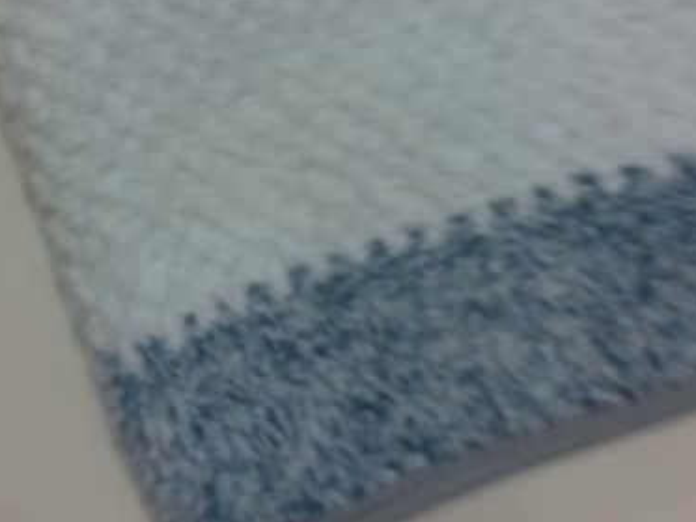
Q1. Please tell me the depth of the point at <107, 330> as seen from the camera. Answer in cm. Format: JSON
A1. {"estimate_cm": 20.8}

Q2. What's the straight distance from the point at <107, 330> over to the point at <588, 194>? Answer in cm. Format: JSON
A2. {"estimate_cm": 9.3}

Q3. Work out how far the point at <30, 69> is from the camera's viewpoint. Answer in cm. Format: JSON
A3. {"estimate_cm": 20.4}

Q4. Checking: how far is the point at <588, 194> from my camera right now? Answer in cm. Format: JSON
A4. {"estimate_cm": 21.5}

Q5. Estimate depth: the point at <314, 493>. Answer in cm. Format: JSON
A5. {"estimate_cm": 22.1}

